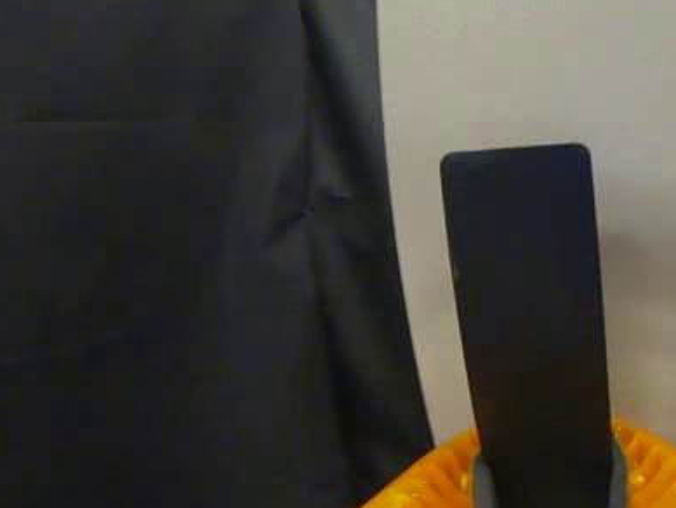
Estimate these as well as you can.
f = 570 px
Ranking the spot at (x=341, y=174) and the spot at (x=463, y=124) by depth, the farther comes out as the spot at (x=341, y=174).
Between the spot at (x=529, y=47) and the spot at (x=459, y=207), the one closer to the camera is the spot at (x=459, y=207).
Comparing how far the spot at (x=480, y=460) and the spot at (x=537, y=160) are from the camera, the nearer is the spot at (x=537, y=160).
